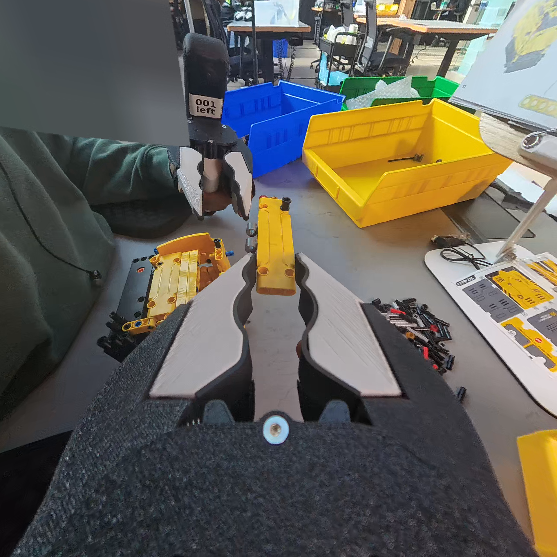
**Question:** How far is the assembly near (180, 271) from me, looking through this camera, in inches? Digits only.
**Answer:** 8.3

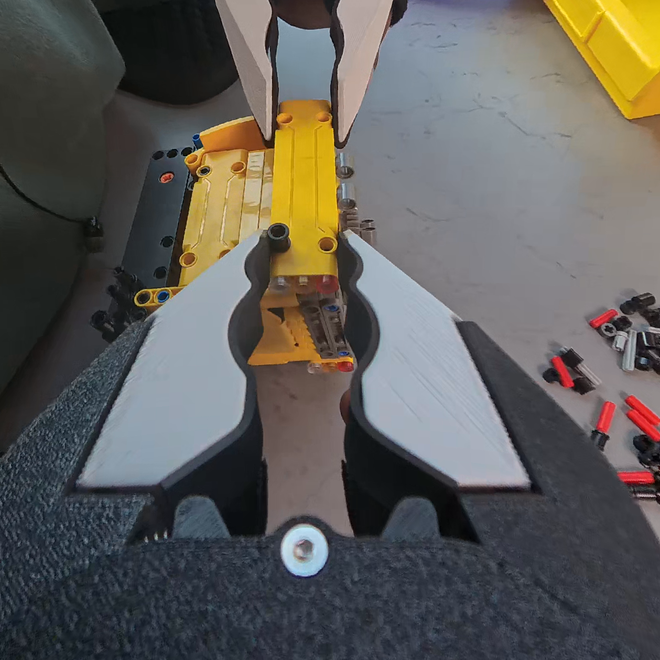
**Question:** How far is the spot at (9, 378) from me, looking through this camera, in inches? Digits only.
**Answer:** 8.5

